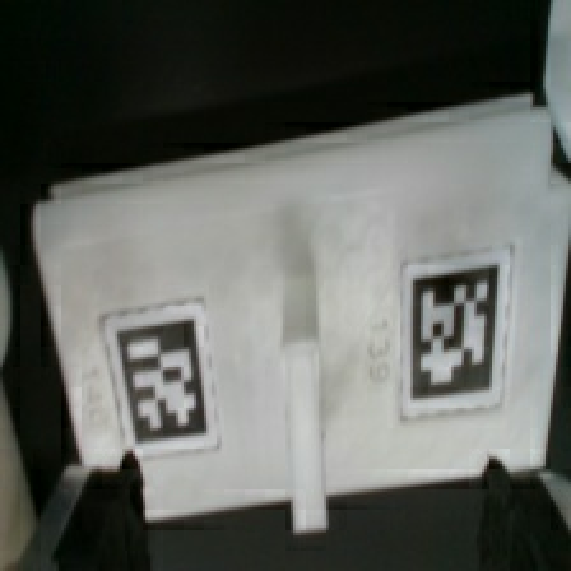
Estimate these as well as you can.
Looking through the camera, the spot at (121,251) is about 9.7 cm away.
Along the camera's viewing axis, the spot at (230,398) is 10.6 cm out.
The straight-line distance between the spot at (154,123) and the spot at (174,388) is 3.8 cm.
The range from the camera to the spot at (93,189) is 9.8 cm.
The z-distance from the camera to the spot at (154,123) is 10.1 cm.
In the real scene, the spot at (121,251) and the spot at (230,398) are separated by 3.4 cm, point to point.
